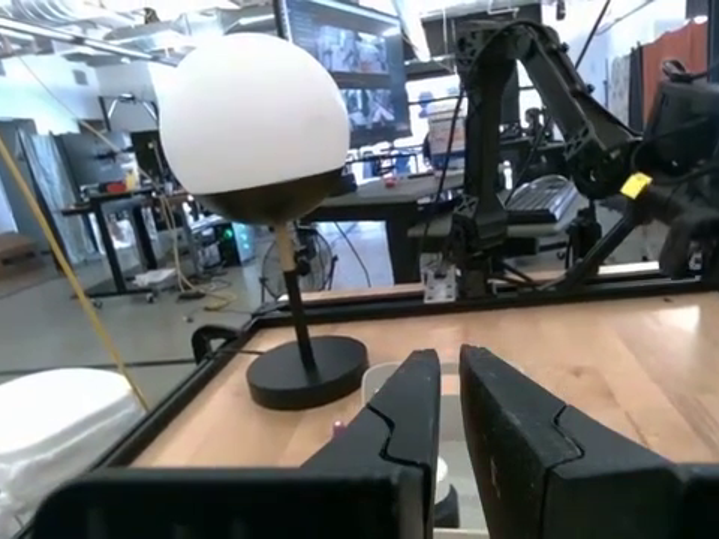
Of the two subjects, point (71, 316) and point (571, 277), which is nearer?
point (571, 277)

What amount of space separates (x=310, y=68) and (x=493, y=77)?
0.877 ft

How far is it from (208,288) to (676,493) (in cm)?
436.7

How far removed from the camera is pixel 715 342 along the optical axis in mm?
537

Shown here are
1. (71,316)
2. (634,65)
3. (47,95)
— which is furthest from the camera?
(47,95)

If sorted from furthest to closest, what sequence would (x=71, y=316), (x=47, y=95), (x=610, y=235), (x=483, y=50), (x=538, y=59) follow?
1. (x=47, y=95)
2. (x=71, y=316)
3. (x=610, y=235)
4. (x=483, y=50)
5. (x=538, y=59)

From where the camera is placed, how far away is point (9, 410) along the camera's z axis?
1238mm

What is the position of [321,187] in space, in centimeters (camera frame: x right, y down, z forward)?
(-4.0, -8.8, 53.0)

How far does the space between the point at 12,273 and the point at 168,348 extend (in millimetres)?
3475

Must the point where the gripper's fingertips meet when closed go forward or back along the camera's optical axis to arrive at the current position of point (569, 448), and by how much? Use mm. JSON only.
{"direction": "back", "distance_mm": 48}

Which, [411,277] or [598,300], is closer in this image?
[598,300]

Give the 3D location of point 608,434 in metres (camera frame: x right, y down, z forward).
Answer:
(0.034, 0.023, 0.063)

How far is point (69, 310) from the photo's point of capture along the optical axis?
169.20 inches

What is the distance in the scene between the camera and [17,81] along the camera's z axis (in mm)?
4860

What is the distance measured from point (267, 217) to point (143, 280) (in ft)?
13.683

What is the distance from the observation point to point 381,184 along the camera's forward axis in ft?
4.768

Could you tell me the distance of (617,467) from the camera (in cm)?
5.2

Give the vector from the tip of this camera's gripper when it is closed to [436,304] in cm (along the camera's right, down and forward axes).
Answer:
(10.6, 3.6, 66.3)

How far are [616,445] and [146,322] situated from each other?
3.932 meters

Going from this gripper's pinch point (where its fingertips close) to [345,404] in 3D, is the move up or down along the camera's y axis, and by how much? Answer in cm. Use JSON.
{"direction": "down", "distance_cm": 13.2}

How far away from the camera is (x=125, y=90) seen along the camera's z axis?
5.285m

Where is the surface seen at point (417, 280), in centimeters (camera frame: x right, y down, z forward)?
(14.4, 2.8, 119.0)

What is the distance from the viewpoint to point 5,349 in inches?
139.78

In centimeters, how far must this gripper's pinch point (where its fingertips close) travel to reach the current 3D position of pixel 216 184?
42.2

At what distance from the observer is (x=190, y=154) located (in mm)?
485

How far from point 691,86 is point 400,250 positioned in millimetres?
833

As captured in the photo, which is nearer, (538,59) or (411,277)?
(538,59)
